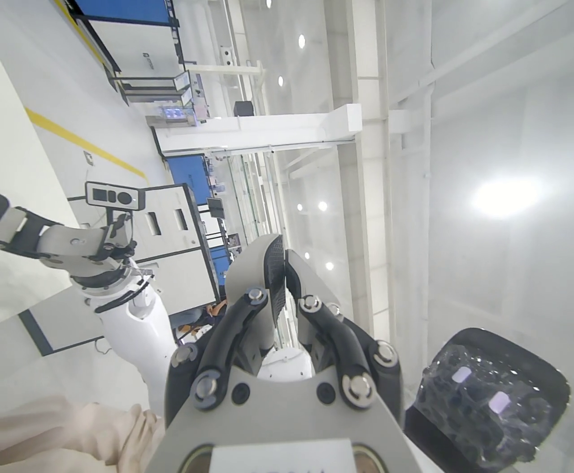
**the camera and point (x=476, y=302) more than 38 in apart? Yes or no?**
Yes

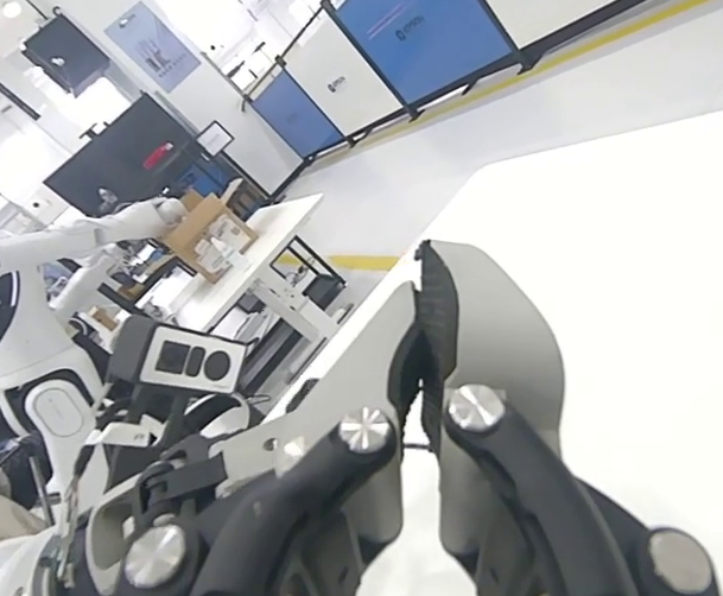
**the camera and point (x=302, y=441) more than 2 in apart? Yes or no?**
Yes

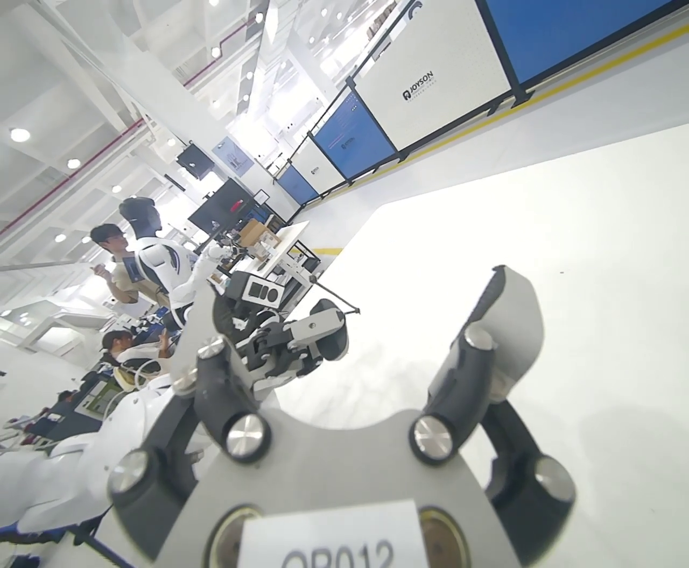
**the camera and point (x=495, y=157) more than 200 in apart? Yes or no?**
No

